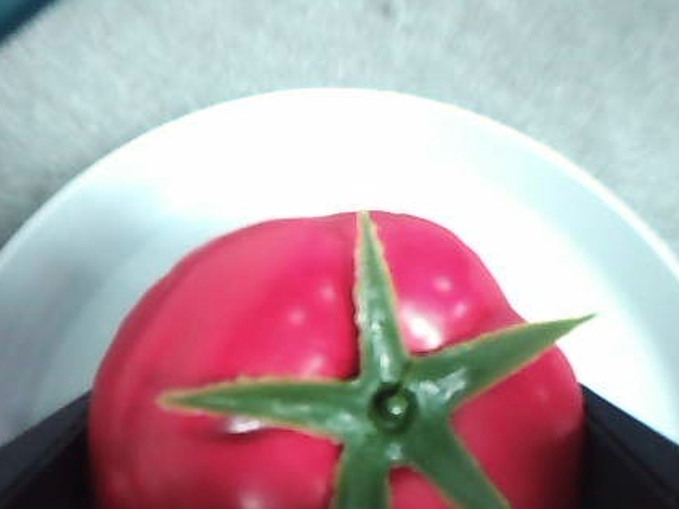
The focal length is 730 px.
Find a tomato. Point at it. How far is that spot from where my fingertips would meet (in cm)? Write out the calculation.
Where the fingertips would meet: at (343, 404), depth ≈ 12.3 cm
Tomato: at (227, 508), depth ≈ 9.8 cm
Forward = object depth − fingertip depth = 9.8 − 12.3 = -2.5 cm
Right of the fingertips ≈ -1.6 cm
Down from the fingertips ≈ 0.8 cm
Total distance = √(forward² + right² + down²) = √((-2.5)² + (-1.6)² + 0.8²) = 3.1 cm
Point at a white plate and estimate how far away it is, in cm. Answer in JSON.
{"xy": [310, 151], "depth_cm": 19.9}
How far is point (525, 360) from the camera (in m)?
0.105
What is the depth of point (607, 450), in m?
0.100
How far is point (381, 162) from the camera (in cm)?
20.2
